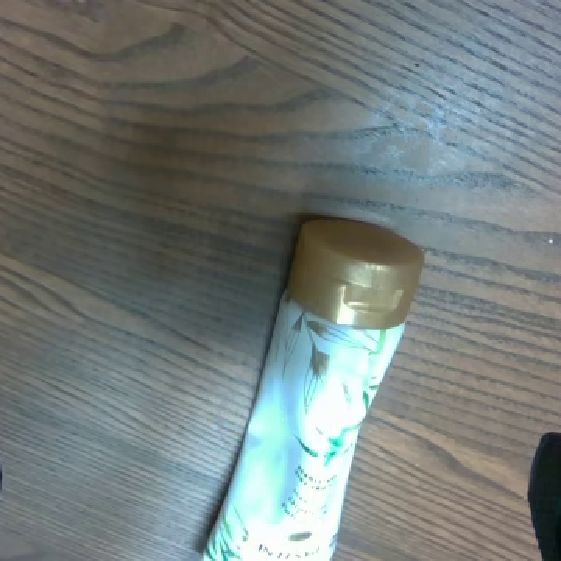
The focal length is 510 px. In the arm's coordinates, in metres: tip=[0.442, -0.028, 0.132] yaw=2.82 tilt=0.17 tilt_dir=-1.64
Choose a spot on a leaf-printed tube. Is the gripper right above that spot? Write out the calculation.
Leaf-printed tube: pixel (357, 264)
Spot straight below the gripper: (269, 271)
Offset right in the image ≈ 0.030 m
Offset up in the image ≈ 0.017 m
Image right, in the arm's axes = (cos(yaw), sin(yaw)) = (cos(2.82), sin(2.82)) = (-0.949, 0.316)
Image up, in the arm's axes = (-sin(yaw), cos(yaw)) = (-0.316, -0.949)
Move = offset right * image right + offset up * image up = 0.030 * (-0.949, 0.316) + 0.017 * (-0.316, -0.949) = (-0.034, -0.007) m
New position = tip + move = (0.442, -0.028) + (-0.034, -0.007) = (0.408, -0.035) m
Distance to move = sqrt((-0.034)^2 + (-0.007)^2) = 0.035 m
Lined up (within 0.02 m)? 0.035 >= 0.02, so no
